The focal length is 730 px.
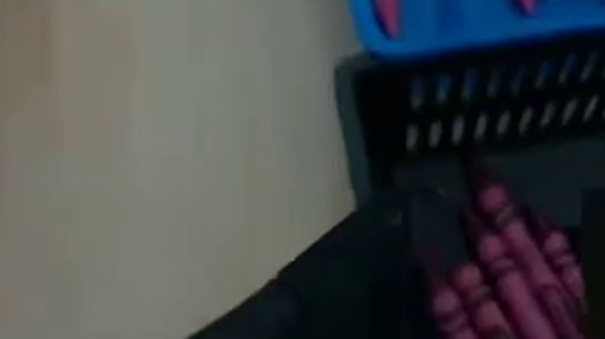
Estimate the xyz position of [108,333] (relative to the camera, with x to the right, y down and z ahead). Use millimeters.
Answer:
(-51, 44, 214)

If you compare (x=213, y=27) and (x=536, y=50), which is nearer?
(x=536, y=50)

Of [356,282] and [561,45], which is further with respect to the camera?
[561,45]

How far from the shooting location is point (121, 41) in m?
0.239

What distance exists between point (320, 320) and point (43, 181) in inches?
6.96

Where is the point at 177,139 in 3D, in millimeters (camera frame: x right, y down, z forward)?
(-36, -10, 229)

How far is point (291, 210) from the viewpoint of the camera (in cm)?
22.0

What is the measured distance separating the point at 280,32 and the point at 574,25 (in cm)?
10.0

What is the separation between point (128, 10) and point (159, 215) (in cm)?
6.9

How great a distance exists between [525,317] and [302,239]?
68 millimetres

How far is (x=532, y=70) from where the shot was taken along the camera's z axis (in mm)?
186

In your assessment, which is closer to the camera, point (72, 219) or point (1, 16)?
point (72, 219)

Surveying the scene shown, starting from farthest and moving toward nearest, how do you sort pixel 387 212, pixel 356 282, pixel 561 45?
pixel 561 45, pixel 387 212, pixel 356 282

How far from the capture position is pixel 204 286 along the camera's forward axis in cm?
21.6

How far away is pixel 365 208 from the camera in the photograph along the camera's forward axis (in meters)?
0.098

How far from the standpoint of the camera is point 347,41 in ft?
0.770

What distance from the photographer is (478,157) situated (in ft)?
0.717

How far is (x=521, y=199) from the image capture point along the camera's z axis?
0.215 m

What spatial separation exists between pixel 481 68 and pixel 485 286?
0.211 feet

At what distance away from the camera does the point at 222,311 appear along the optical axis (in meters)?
0.214

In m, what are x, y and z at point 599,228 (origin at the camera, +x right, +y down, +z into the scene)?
(0.039, 0.008, 0.092)

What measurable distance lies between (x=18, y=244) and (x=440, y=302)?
0.390 feet

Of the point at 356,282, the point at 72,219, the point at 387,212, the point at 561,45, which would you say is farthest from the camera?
the point at 72,219
